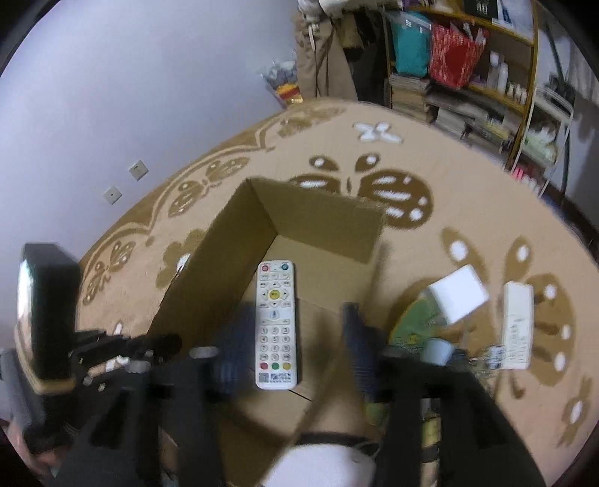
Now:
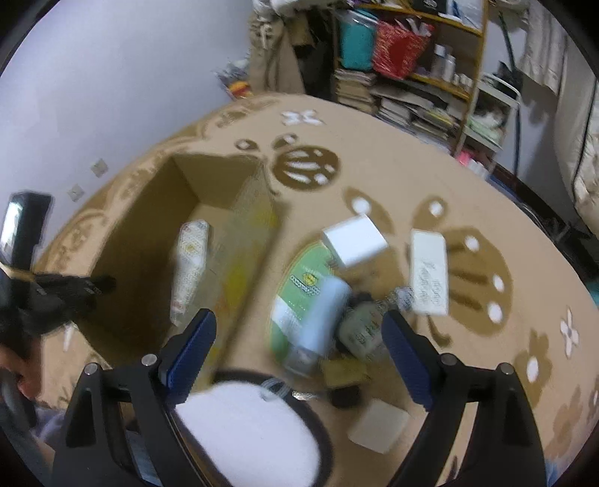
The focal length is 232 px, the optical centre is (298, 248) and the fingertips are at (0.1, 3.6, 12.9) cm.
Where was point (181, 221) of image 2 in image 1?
[257, 258]
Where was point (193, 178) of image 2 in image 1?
[272, 207]
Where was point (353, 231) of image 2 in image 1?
[458, 285]
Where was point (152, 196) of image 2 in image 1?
[225, 231]
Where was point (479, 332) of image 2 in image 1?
[546, 382]
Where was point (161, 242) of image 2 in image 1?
[232, 285]
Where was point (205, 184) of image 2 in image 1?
[288, 215]
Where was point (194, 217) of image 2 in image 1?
[274, 255]
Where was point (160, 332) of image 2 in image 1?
[238, 396]
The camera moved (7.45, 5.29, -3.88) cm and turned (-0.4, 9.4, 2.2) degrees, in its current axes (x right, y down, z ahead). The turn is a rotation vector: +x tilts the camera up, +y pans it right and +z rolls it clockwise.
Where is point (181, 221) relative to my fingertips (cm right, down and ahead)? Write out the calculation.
Match in image 1: (257, 258)
Lens distortion: too large to triangulate
Depth by eye ≈ 30.8 cm
Right of the camera ≈ -17.2 cm
Down from the camera ≈ -4.1 cm
Offset = (right, down, depth) − fingertips = (-17.2, -4.1, 30.8) − (0.1, 3.6, 12.9) = (-17.3, -7.7, 17.9) cm
Would closing now pinch that exact spot? no
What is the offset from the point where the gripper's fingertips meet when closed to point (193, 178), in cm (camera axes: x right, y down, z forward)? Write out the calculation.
Match in image 1: (272, 207)
Lens distortion: too large to triangulate
Depth by eye ≈ 28.3 cm
Right of the camera ≈ -14.4 cm
Down from the camera ≈ -9.6 cm
Offset = (right, down, depth) − fingertips = (-14.4, -9.6, 28.3) − (0.1, 3.6, 12.9) = (-14.5, -13.2, 15.4) cm
Would closing now pinch that exact spot? no
